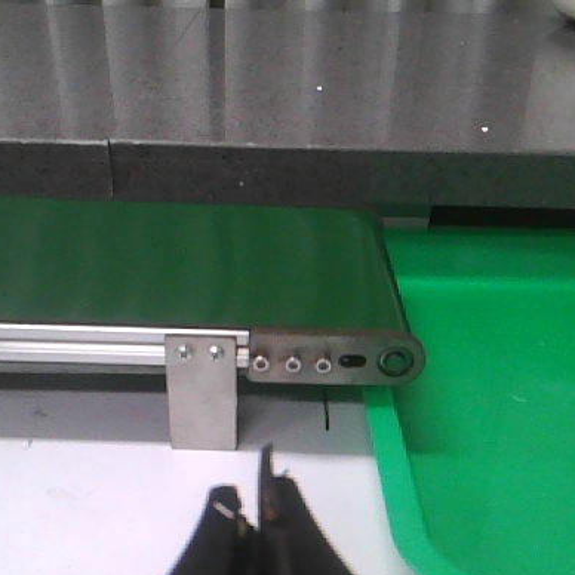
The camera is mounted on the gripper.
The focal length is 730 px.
[request] How far are the tips of the gripper jaws from the bright green plastic tray @ (x=550, y=451) in cm? Just the number.
[reply] 29.8
